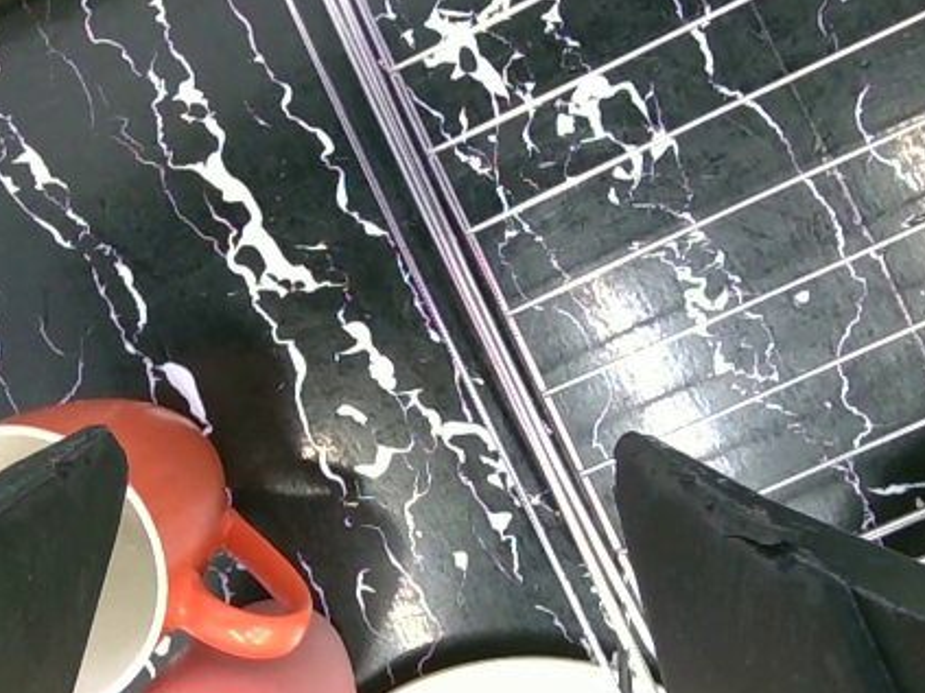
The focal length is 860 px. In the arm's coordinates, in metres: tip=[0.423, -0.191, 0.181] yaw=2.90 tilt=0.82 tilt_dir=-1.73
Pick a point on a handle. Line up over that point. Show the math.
Handle: at (254, 635)
Where the gripper would land: (412, 365)
Gap right in the image ≈ -0.039 m
Gap up in the image ≈ -0.068 m
Image right, in the arm's axes = (cos(yaw), sin(yaw)) = (cos(2.90), sin(2.90)) = (-0.971, 0.239)
Image up, in the arm's axes = (-sin(yaw), cos(yaw)) = (-0.239, -0.971)
Move = gap right * image right + gap up * image up = -0.039 * (-0.971, 0.239) + (-0.068) * (-0.239, -0.971) = (0.054, 0.057) m
Target = tip + move = (0.423, -0.191) + (0.054, 0.057) = (0.477, -0.134) m
Distance to move = sqrt(0.054^2 + 0.057^2) = 0.079 m
Lined up before moving (within 0.02 m)? 0.079 >= 0.02, so no
